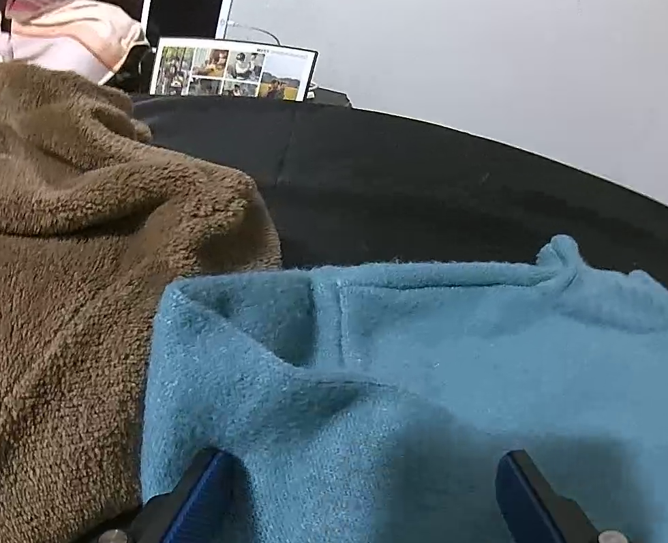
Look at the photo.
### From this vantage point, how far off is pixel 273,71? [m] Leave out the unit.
0.63

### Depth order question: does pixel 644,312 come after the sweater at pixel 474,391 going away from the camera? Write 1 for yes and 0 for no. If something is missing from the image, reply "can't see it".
1

